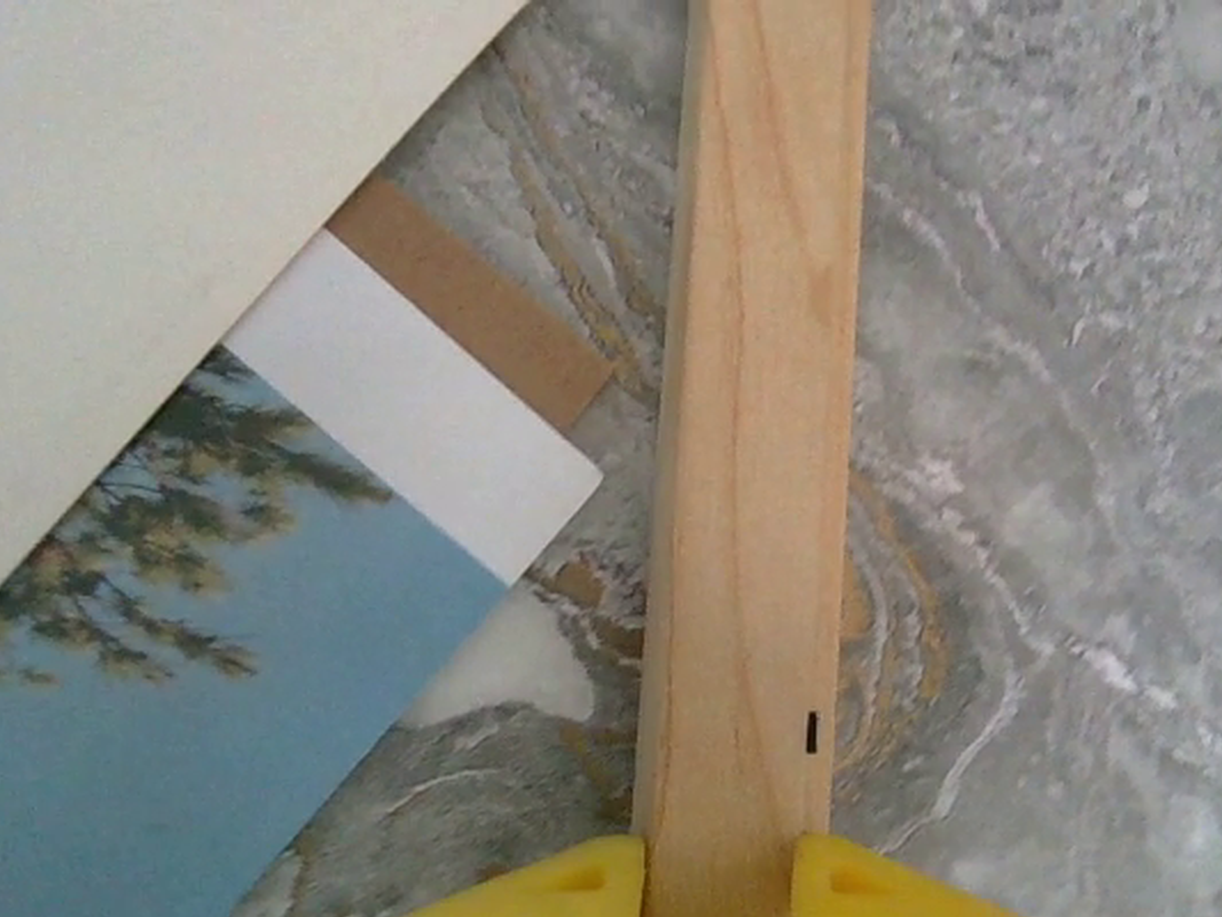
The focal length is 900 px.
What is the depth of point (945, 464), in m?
0.11
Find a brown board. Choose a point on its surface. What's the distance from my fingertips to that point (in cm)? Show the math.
Where the fingertips would meet: pixel (711, 889), depth ~ 9.3 cm
Brown board: pixel (471, 301), depth ~ 9.8 cm
Forward = object depth - fingertip depth = 9.8 - 9.3 = 0.5 cm
Right of the fingertips ~ -2.6 cm
Down from the fingertips ~ -6.2 cm
Straight-line distance = sqrt(forward**2 + right**2 + down**2) = sqrt(0.5**2 + (-2.6)**2 + (-6.2)**2) = 6.7 cm
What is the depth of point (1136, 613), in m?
0.12
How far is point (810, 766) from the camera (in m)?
0.09
